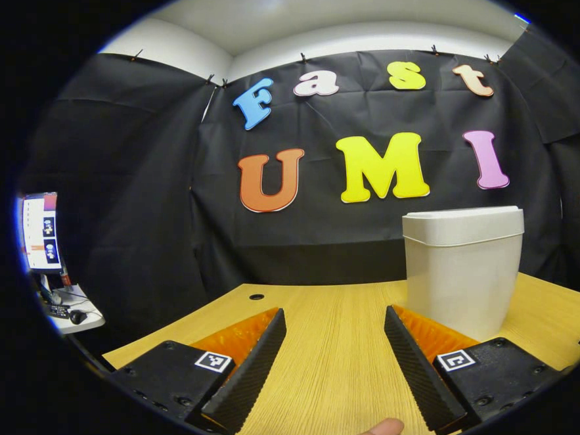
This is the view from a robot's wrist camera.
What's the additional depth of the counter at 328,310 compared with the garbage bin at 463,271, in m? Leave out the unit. 0.299
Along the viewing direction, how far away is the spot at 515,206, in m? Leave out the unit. 0.484
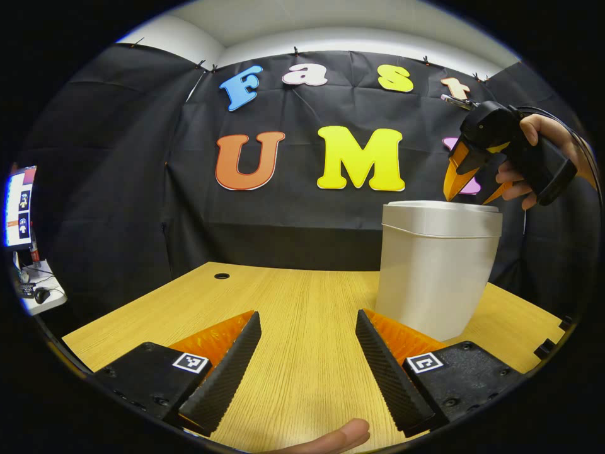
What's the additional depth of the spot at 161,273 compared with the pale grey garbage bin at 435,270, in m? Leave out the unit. 0.477
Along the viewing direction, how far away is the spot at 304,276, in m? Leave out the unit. 0.631
